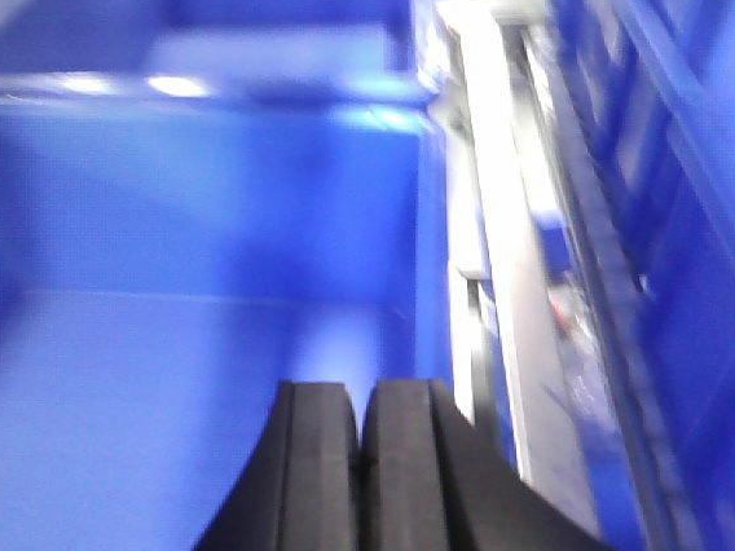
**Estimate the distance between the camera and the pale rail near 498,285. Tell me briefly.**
Its depth is about 20.4 inches.

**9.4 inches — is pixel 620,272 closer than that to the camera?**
no

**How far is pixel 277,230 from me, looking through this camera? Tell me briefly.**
Its depth is about 17.2 inches.

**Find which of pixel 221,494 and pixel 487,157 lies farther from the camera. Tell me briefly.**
Pixel 487,157, it's more distant.

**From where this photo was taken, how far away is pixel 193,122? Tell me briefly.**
It's about 16.1 inches away.

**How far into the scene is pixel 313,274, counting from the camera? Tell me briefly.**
Looks like 18.1 inches.

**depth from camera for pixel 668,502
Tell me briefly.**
The depth is 15.8 inches.

